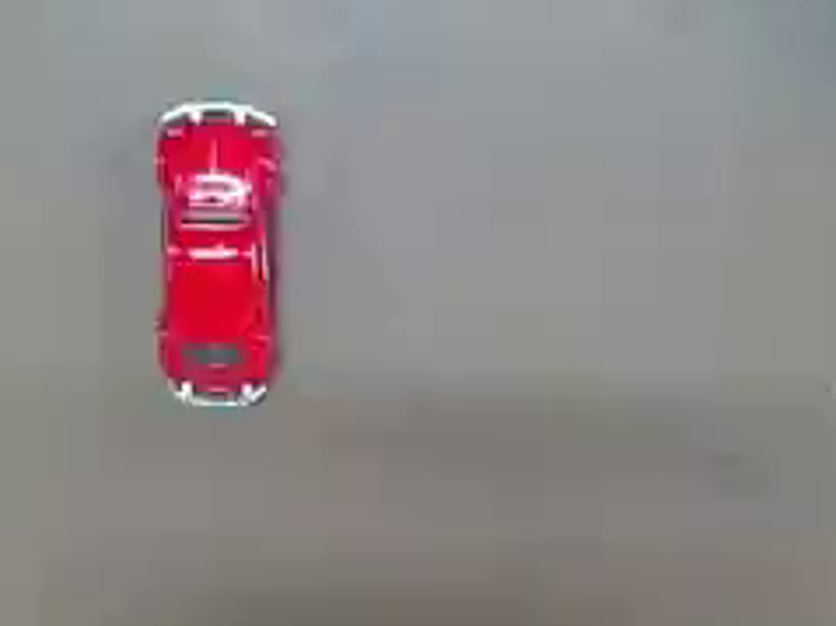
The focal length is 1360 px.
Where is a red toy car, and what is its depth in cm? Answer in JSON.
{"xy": [218, 253], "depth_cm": 51.2}
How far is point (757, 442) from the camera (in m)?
0.559
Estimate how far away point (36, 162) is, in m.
0.529
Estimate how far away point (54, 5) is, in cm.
51.4
